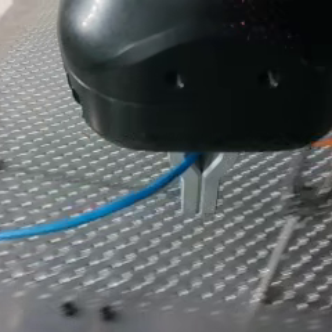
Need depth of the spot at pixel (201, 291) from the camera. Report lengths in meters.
I'd estimate 0.354 meters.
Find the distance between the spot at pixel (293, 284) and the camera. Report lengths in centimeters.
That's 36.7 centimeters.
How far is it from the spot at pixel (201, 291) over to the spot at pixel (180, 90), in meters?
About 0.298 meters.
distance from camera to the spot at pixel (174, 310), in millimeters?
Approximately 339 millimeters.
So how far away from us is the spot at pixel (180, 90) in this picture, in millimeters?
Around 83 millimeters.
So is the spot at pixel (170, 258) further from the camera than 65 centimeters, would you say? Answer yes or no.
no
